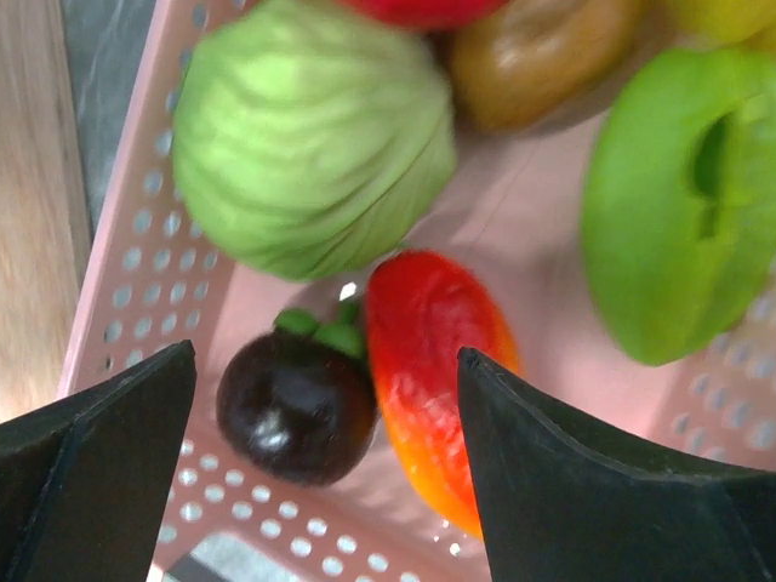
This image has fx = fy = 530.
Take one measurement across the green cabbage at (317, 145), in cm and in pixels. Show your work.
True size ≈ 8.9 cm
Endpoints: (180, 92), (438, 192)
Size in the image = sqrt((438 - 180)^2 + (192 - 92)^2) = 277 px
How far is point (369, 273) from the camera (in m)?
0.231
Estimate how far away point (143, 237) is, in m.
0.196
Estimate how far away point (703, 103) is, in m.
0.145
